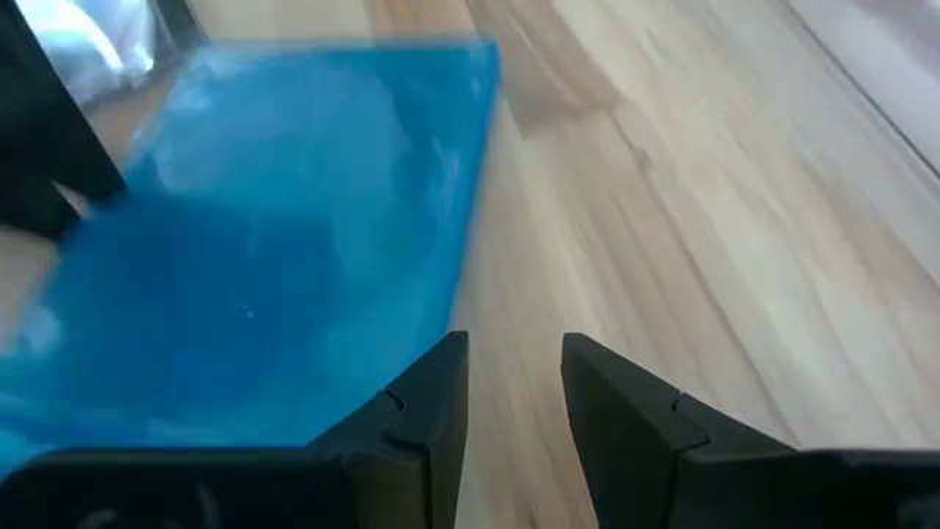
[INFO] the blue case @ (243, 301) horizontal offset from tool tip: 84 millimeters left
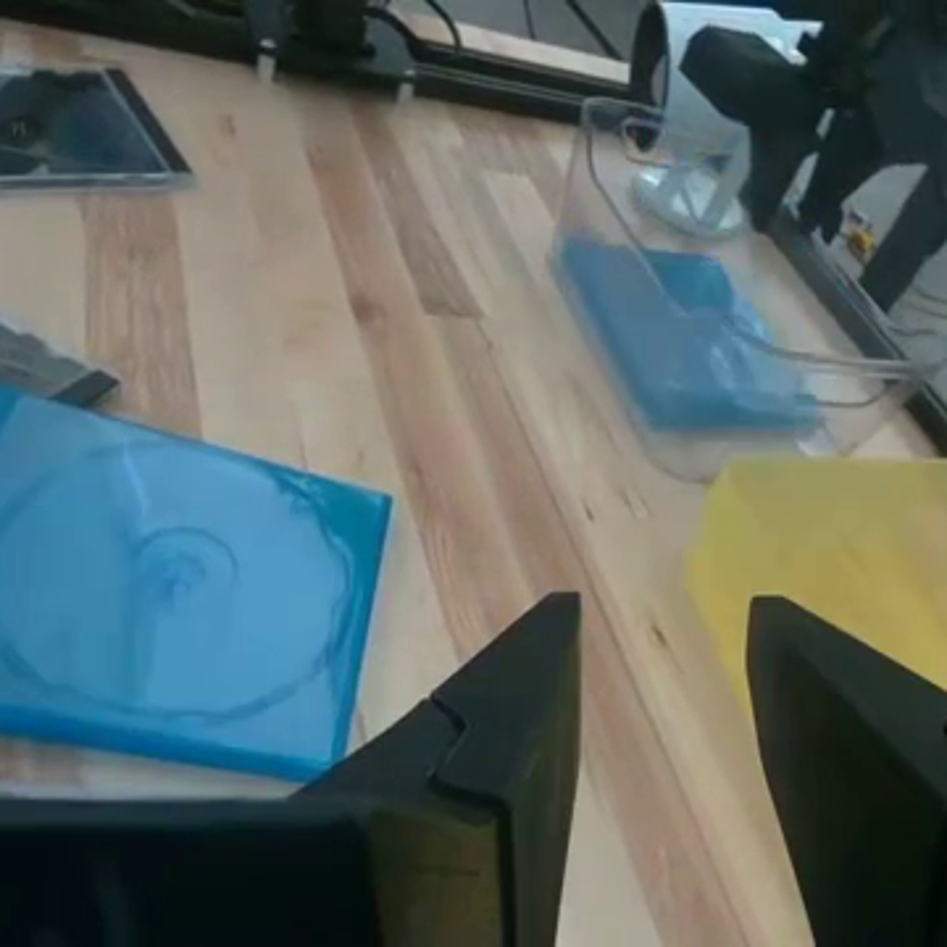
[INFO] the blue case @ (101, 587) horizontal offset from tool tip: 188 millimeters left
